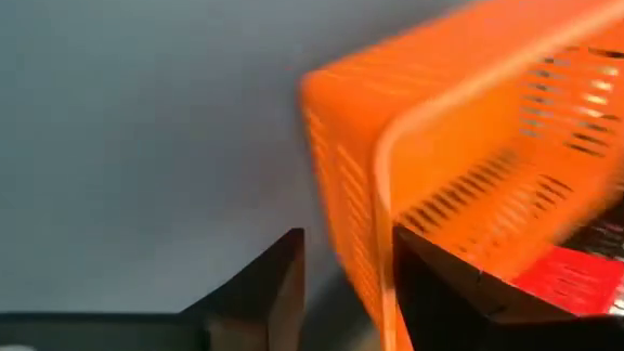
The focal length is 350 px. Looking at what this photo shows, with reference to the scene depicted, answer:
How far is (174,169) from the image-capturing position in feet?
0.32

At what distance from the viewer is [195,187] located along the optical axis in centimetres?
10.4

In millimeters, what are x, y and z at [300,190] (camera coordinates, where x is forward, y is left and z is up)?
(140, 5, -6)

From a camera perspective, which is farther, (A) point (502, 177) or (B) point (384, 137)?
(A) point (502, 177)

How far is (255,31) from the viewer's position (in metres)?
0.10

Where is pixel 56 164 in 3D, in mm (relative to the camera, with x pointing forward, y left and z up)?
(76, 56, 3)

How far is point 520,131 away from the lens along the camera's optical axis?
0.20 metres

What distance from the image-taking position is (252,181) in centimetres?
12.0

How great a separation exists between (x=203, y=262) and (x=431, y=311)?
0.245 feet

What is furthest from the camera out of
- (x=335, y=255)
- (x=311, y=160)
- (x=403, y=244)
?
(x=335, y=255)

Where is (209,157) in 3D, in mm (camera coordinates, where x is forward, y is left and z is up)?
(104, 30, 5)

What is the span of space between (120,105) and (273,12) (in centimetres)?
5.0

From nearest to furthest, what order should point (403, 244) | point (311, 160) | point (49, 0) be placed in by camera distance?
point (49, 0)
point (403, 244)
point (311, 160)

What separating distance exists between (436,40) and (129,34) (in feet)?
0.31

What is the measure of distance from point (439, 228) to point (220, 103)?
0.404 feet

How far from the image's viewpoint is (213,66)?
0.09 m

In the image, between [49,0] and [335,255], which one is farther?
[335,255]

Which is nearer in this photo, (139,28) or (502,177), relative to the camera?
(139,28)

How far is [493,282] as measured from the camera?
0.07 meters

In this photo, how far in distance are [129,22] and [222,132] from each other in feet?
0.12

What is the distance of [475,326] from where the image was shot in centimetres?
5.9

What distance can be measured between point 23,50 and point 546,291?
229mm

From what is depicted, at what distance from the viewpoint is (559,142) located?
0.652ft
